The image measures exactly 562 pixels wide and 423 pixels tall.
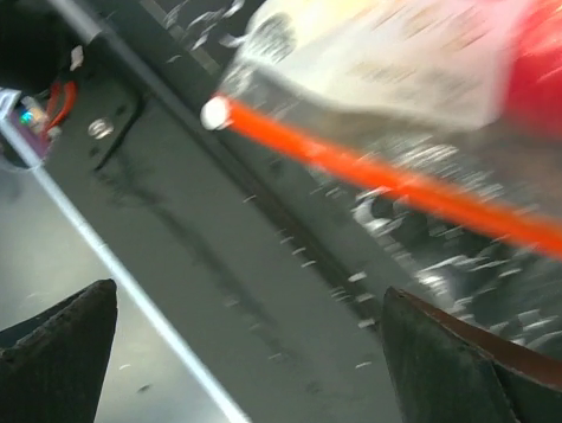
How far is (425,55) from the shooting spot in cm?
16.0

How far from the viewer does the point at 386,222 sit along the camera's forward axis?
0.28 metres

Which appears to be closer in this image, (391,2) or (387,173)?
(391,2)

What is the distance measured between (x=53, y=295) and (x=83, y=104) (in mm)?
166

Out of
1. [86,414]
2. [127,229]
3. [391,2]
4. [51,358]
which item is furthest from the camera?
[127,229]

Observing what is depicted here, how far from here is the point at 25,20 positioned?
0.32 m

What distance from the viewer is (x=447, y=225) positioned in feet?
0.89

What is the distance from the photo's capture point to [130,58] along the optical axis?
34.2cm

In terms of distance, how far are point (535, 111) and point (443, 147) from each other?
0.124 feet

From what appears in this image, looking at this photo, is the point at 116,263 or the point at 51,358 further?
the point at 116,263

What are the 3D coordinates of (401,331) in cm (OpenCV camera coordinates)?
(3.3, 3.3, 12.9)

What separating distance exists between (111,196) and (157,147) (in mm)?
57

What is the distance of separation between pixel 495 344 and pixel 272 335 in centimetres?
22.7

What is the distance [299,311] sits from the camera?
0.998 ft

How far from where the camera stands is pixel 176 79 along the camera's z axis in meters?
0.33

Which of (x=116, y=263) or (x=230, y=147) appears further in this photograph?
(x=116, y=263)

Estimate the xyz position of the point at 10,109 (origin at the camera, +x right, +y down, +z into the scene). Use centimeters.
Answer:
(-23.7, -8.9, 39.2)

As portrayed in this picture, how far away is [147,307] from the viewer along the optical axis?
13.79 inches

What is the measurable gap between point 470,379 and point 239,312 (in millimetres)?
242

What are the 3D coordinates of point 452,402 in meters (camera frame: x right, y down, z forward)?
(0.036, 0.040, 0.097)

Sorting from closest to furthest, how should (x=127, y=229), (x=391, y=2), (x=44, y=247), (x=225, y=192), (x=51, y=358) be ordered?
(x=51, y=358) → (x=391, y=2) → (x=225, y=192) → (x=127, y=229) → (x=44, y=247)

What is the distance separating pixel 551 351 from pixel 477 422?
20.5cm

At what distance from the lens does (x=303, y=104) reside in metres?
0.22
